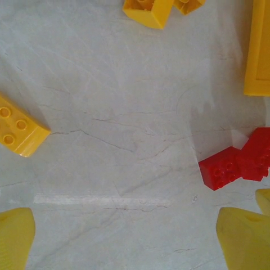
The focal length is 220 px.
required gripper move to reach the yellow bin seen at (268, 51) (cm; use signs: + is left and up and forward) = -13.8, +5.4, +15.5
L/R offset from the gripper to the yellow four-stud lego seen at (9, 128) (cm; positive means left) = +9.6
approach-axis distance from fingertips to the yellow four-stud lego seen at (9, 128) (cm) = 9.9
